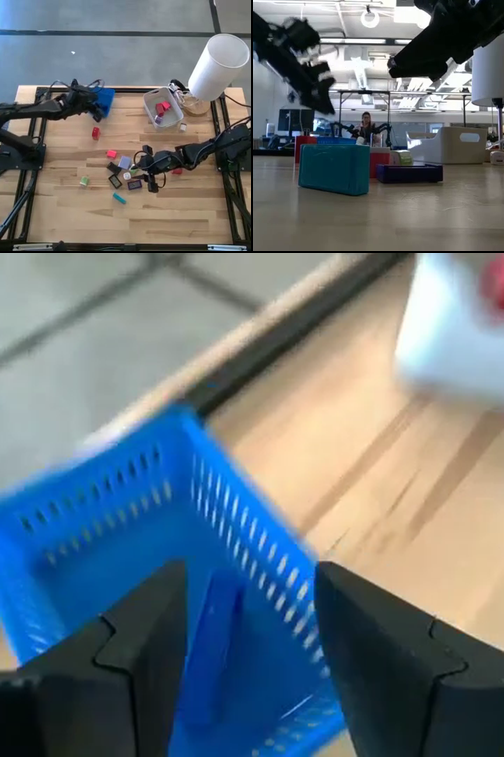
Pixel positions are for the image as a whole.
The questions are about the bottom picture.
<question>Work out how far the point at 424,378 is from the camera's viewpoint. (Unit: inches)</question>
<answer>Roughly 12.3 inches.</answer>
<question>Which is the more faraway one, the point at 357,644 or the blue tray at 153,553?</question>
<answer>The blue tray at 153,553 sits farther back.</answer>
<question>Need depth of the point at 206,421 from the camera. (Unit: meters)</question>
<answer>0.319 meters from the camera.</answer>
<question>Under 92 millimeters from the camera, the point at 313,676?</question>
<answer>No</answer>
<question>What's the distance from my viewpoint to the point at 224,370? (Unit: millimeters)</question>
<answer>339 millimeters, roughly.</answer>
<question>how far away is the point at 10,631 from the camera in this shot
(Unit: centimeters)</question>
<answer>About 17.9 centimeters from the camera.</answer>
